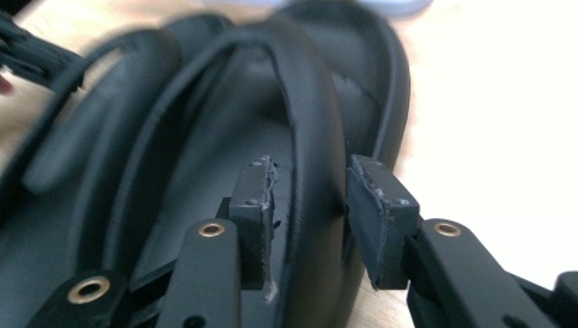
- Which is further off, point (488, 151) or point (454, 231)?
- Point (488, 151) is further.
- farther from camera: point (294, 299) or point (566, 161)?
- Point (566, 161) sits farther back.
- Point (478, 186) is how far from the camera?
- I'd estimate 13.6 cm.
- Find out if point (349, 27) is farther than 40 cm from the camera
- No.
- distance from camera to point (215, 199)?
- Approximately 17.5 cm.
